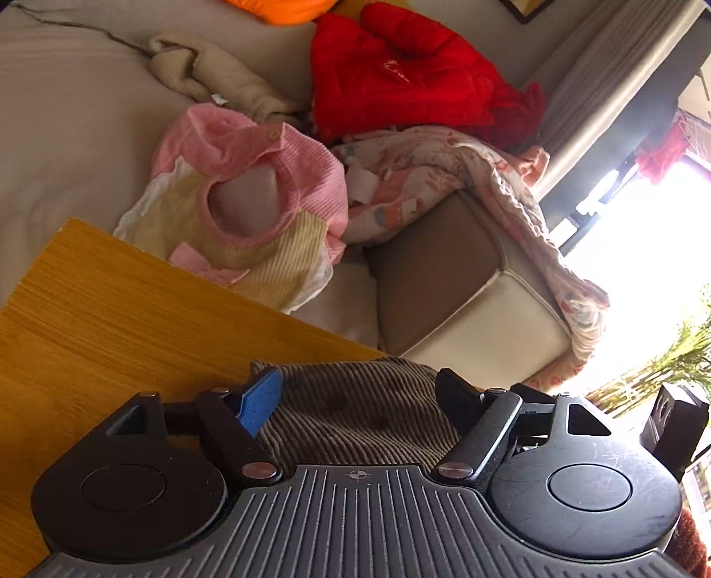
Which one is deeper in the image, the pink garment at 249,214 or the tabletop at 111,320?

The pink garment

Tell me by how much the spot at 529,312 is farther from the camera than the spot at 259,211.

58 millimetres

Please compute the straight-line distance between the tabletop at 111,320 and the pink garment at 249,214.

193 millimetres

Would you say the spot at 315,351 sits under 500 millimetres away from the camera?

Yes

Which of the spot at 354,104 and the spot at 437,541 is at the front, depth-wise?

The spot at 437,541

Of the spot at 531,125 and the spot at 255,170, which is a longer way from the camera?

The spot at 531,125

